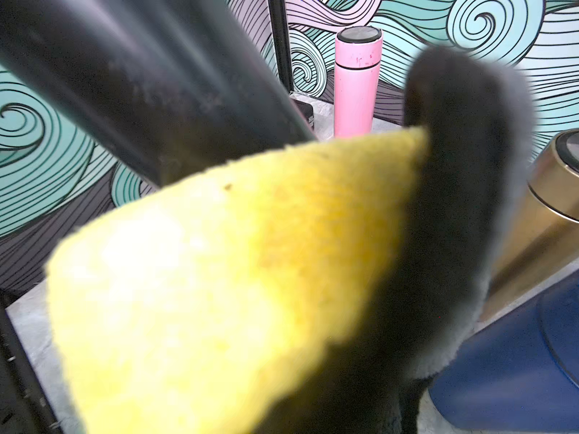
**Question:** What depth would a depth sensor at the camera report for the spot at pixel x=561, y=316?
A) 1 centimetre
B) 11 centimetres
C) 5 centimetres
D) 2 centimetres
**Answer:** B) 11 centimetres

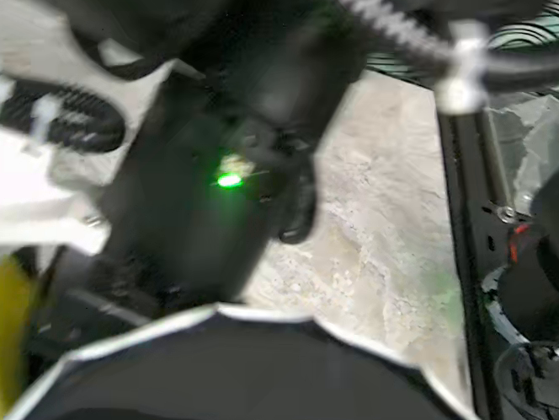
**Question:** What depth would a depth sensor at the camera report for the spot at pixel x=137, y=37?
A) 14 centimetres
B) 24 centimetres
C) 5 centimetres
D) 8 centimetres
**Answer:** A) 14 centimetres

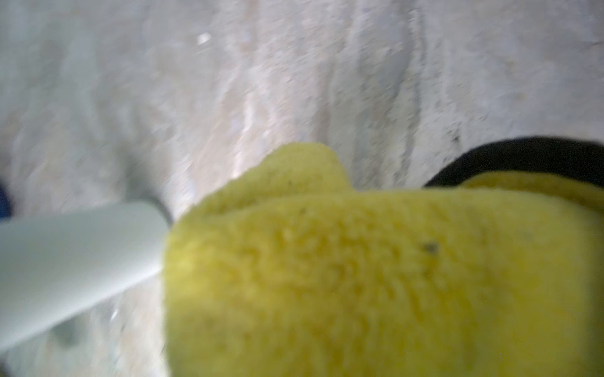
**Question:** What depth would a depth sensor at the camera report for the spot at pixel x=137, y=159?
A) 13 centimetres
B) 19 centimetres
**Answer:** B) 19 centimetres

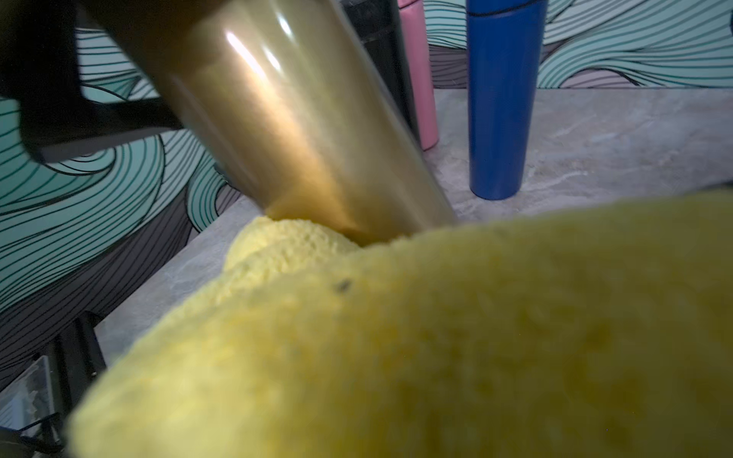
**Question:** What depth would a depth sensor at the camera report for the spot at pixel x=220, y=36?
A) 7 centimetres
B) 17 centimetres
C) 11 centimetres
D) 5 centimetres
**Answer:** A) 7 centimetres

